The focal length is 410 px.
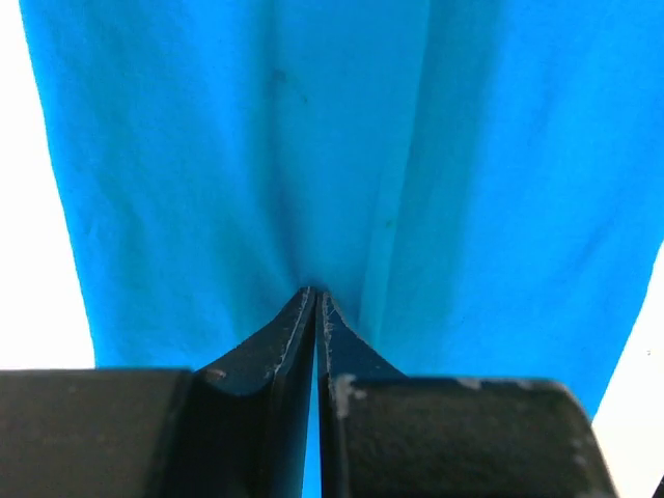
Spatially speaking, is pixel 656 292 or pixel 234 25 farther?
pixel 656 292

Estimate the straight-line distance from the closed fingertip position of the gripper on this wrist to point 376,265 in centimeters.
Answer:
2.5

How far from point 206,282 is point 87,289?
0.142 feet

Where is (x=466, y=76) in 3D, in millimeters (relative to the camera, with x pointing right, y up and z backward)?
(43, 55, -127)

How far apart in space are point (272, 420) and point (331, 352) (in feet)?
0.080

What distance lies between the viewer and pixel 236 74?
0.122 meters

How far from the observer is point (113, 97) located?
123 millimetres

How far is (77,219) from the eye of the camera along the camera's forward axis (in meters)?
0.136

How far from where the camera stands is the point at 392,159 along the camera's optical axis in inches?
5.33

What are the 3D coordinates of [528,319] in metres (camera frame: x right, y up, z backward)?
(0.080, -0.026, -0.164)

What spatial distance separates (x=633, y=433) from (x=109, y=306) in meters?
0.236

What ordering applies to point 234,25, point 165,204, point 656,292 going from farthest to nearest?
point 656,292, point 165,204, point 234,25

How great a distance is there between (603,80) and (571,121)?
0.048 ft

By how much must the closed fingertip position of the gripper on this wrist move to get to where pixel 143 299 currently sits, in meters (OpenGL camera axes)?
(-0.064, 0.000, -0.002)

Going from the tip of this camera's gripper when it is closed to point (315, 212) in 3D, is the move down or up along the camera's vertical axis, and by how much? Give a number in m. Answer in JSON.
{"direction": "up", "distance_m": 0.031}

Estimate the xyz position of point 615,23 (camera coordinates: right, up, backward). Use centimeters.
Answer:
(8.6, 6.9, -12.1)

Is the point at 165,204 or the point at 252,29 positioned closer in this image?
the point at 252,29

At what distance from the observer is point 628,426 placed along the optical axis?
7.37 inches

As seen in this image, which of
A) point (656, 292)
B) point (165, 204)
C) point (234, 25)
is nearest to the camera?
point (234, 25)

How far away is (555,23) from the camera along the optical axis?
12.1 cm

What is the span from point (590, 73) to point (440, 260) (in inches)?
3.02

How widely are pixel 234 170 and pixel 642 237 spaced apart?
0.148 meters

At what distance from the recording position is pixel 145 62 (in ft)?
0.396

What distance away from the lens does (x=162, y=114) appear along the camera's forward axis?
127 mm

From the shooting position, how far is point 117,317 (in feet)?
0.502

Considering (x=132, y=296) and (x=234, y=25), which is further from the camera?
(x=132, y=296)

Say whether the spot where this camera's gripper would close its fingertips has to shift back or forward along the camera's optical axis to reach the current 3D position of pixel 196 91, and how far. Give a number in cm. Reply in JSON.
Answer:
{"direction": "back", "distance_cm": 2.5}
